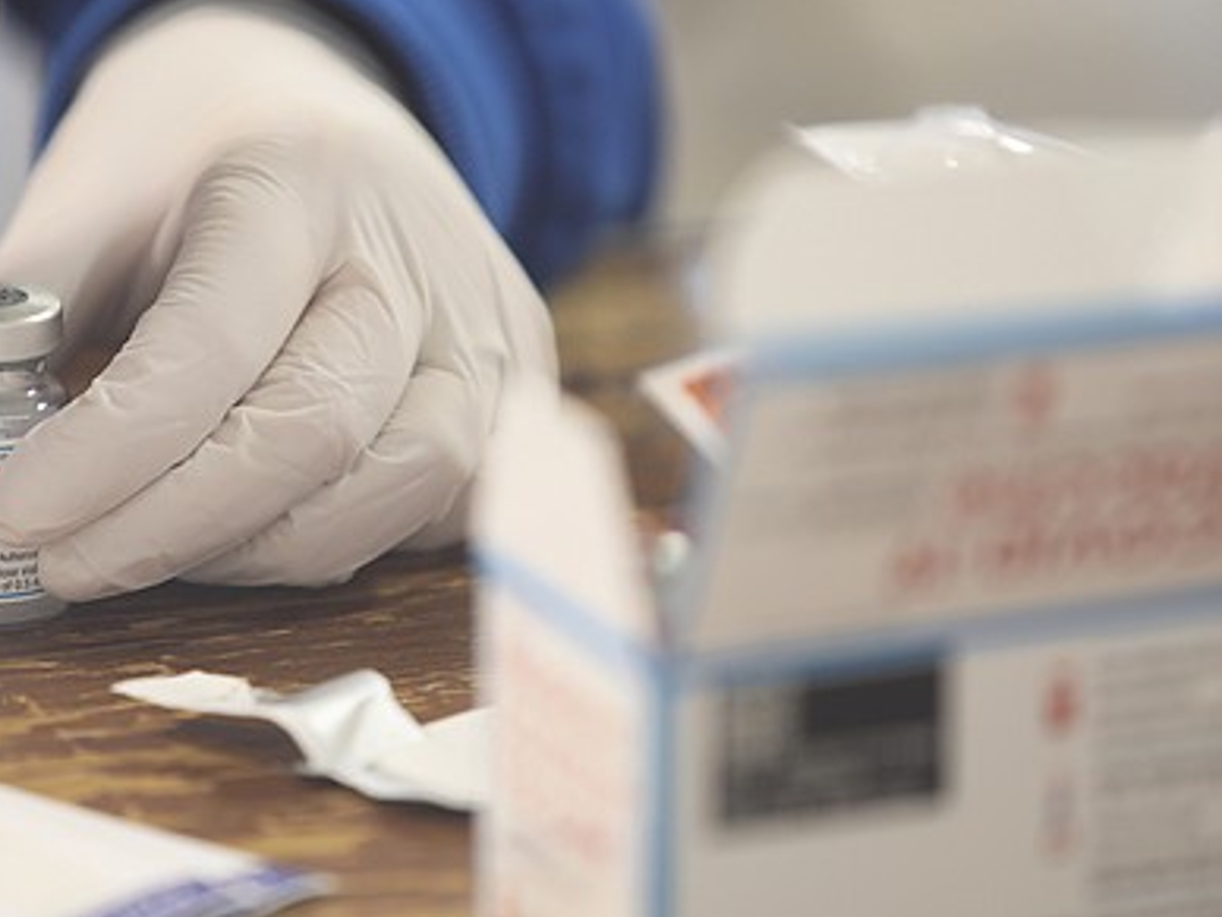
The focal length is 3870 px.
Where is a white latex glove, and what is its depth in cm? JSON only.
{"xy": [253, 319], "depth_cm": 56.0}
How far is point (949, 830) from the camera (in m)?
0.42
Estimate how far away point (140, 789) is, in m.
0.50
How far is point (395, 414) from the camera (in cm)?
57.3
